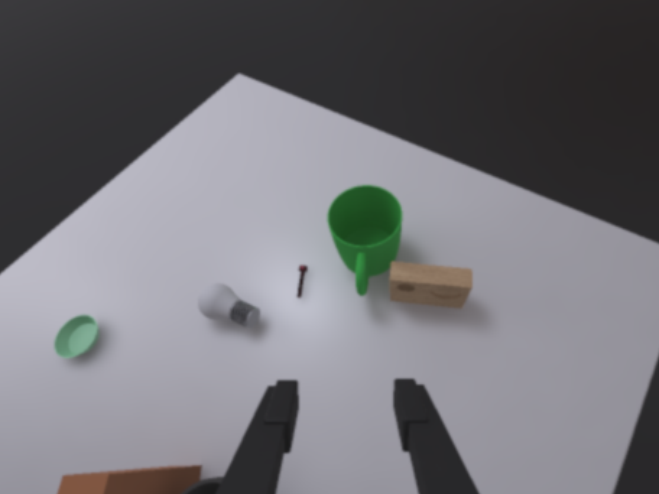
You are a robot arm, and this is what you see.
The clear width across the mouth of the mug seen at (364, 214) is 7.9 cm.
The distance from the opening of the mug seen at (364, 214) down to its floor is 8.1 cm.
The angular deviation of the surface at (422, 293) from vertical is 0°.
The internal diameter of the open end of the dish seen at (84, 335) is 5.1 cm.
